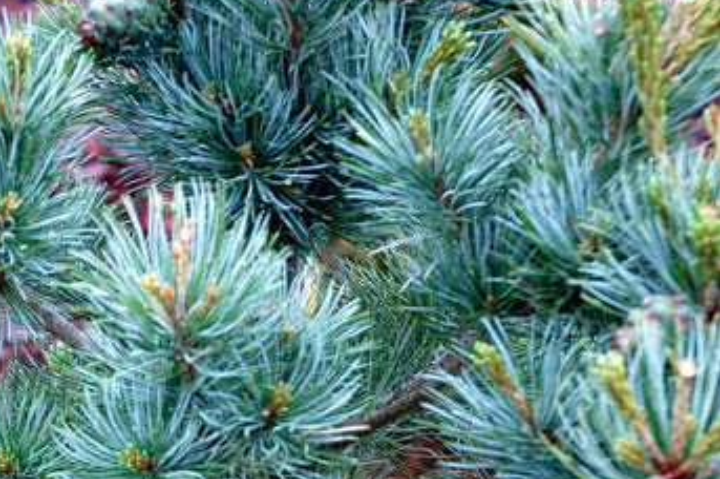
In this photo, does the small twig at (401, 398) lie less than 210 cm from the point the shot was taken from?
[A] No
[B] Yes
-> B
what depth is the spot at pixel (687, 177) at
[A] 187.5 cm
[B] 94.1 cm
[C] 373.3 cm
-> B
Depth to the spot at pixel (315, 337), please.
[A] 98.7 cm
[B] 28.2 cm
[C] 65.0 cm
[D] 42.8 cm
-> A
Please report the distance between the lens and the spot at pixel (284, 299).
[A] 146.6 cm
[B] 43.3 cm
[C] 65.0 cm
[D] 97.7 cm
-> D
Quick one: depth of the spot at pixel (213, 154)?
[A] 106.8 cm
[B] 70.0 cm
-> A
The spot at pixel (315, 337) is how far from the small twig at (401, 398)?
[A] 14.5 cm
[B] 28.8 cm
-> A
